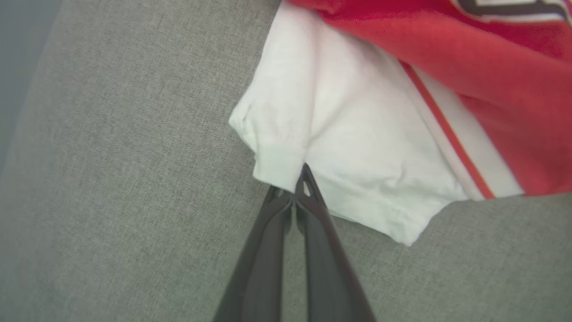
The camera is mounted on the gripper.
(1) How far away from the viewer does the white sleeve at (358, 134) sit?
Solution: 110 mm
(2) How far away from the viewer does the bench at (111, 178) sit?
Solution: 120 mm
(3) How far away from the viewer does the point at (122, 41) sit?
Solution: 124 mm
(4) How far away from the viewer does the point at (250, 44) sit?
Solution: 121 mm
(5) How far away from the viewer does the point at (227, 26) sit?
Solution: 122 mm
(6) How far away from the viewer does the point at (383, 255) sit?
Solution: 120 mm
